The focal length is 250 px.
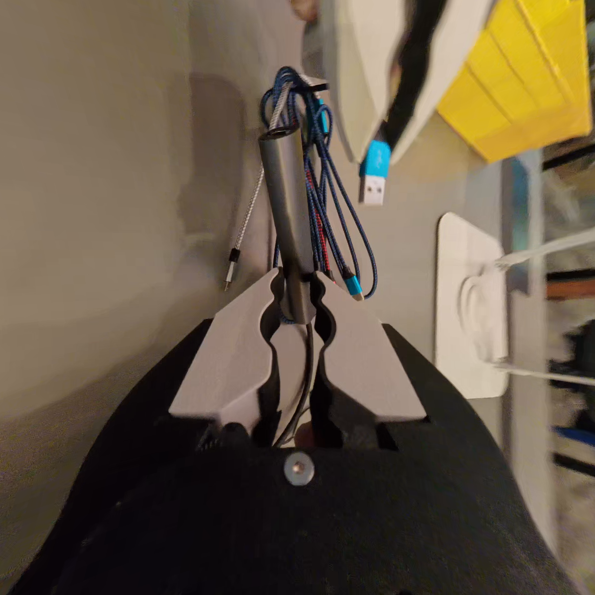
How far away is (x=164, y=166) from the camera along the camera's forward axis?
0.153 meters

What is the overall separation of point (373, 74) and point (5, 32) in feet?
0.578

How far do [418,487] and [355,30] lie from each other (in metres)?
0.130

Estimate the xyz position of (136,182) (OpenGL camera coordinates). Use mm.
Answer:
(-93, 67, -144)

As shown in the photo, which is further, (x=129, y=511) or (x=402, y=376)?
(x=402, y=376)

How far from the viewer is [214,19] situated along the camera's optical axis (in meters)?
0.174

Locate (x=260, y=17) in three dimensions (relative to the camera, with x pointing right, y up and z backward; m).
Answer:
(-0.029, 0.218, -0.194)

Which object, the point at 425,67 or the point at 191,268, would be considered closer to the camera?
the point at 425,67

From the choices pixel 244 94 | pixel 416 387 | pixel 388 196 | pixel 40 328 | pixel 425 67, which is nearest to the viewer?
pixel 416 387

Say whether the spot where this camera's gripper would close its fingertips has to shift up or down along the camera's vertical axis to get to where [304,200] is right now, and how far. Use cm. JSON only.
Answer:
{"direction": "up", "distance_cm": 3.3}

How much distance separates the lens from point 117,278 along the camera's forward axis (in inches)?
5.39

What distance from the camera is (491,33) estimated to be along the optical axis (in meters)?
0.230

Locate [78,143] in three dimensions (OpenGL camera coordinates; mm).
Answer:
(-115, 81, -132)

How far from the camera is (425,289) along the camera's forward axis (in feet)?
0.927

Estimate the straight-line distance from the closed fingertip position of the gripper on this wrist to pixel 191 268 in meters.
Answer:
0.068

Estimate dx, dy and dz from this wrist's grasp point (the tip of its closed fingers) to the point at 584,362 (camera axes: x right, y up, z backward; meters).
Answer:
(1.352, -0.319, -1.024)

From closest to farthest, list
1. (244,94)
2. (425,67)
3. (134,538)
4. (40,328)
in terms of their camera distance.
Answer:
(134,538), (425,67), (40,328), (244,94)

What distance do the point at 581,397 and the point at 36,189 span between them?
6.003 feet

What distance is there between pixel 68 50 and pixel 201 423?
0.201 metres

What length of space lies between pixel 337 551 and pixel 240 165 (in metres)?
0.198

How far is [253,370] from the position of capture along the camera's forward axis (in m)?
0.075

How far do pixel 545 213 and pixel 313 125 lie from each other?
356.8cm

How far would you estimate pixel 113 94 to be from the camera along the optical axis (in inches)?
5.55

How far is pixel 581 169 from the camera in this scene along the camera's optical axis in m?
2.786

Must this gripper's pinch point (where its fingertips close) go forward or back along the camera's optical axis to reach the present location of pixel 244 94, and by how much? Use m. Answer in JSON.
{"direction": "forward", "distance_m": 0.031}

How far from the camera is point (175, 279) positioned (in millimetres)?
152

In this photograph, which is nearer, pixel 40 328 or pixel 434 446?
pixel 434 446
